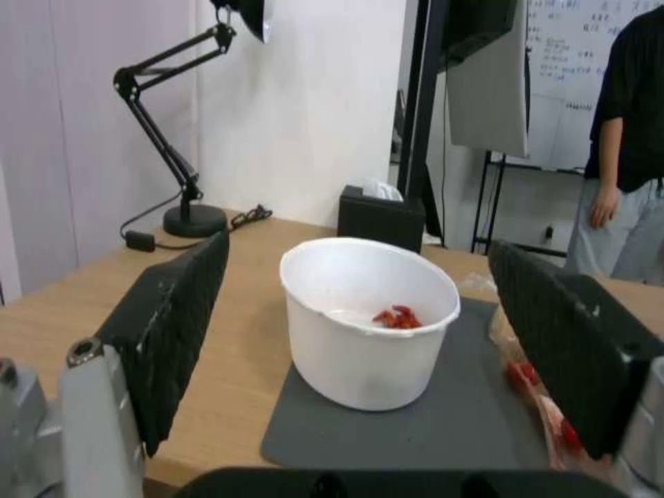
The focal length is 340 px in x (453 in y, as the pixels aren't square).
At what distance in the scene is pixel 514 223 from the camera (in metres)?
2.719

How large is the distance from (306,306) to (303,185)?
587mm

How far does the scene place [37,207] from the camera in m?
0.945

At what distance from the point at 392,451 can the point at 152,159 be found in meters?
0.911

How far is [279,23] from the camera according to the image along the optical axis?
0.854 m

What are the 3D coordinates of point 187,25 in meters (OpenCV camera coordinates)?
(-0.377, -0.432, 0.868)

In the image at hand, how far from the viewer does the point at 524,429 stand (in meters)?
0.384

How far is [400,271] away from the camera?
0.527 m

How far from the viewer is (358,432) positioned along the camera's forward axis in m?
0.364

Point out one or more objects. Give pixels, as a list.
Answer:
- bowl [371, 318]

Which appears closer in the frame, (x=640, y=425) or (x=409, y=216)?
(x=640, y=425)

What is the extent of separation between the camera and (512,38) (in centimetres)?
153.6

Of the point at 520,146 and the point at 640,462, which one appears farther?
the point at 520,146

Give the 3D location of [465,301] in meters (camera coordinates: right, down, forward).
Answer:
(0.255, 0.078, 0.636)

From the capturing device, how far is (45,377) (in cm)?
38.3

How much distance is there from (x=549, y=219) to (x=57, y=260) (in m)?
3.068

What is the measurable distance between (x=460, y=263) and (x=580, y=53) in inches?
93.79

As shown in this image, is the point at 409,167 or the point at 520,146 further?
the point at 520,146
